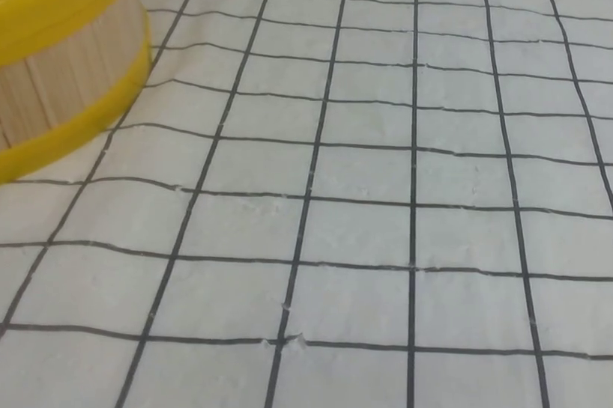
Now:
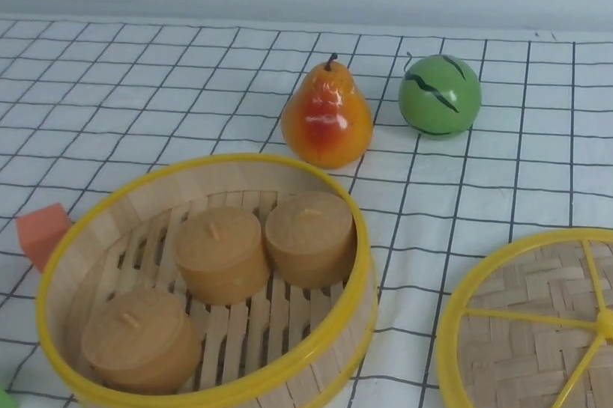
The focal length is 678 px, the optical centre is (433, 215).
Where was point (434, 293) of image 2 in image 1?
[237, 52]
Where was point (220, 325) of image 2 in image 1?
out of view
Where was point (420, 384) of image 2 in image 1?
[211, 136]
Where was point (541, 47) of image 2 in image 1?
out of view
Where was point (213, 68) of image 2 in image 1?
out of view
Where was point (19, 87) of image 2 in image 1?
out of view
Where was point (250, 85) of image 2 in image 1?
out of view
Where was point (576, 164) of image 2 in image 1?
out of view
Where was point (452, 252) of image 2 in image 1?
[264, 18]
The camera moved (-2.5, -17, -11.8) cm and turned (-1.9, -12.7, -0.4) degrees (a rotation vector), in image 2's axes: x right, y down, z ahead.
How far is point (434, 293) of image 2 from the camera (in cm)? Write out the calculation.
In image 1: (237, 52)
Lens distortion: small
Without the rotation = (237, 52) rotated by (1.9, 12.7, 0.4) degrees = (393, 34)
Disparity in y = 34 - 293 = -259 px
Pixels from centre = 34 - 215 = -181 px
Depth = (focal length · move down - pixels from centre · move ahead) / disparity = (678 · (-17) - (-181) · (-11.8)) / (-259) = (-11526 - 2135.8) / (-259) = -13661.8 / (-259) = 52.7 cm
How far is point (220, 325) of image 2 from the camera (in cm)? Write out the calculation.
In image 1: out of view, so can't triangulate
Estimated depth ≈ 48.5 cm
